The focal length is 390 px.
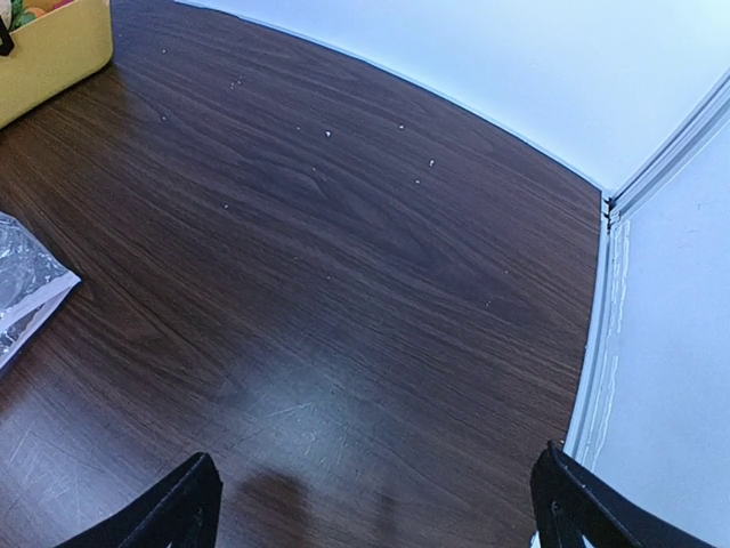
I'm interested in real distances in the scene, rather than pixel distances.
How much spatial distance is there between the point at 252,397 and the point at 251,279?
0.092 m

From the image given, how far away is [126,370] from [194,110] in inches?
11.03

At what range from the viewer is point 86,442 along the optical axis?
0.204 m

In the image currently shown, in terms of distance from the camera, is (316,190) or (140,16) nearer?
(316,190)

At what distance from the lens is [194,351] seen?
0.256m

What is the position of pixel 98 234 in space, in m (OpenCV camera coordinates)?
(-0.236, -0.032, 0.278)

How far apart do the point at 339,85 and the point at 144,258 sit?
0.988 feet

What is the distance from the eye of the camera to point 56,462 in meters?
0.189

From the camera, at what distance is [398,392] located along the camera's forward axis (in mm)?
275

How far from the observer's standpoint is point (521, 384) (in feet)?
0.977

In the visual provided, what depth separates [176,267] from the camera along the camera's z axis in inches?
11.12

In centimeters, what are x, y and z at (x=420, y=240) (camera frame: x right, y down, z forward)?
(4.4, -2.8, 34.5)

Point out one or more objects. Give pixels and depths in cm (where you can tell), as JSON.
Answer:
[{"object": "bag", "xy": [23, 285]}, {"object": "dark wooden table", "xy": [342, 263], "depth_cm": 31.7}, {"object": "tub", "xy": [51, 57]}, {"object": "metal rail", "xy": [605, 331], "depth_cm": 36.4}]

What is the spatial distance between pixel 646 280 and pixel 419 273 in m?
0.276

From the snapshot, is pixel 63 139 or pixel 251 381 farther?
pixel 63 139

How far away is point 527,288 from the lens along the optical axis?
34.6 cm

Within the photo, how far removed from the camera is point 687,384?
0.777ft

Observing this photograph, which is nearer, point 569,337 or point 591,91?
point 569,337
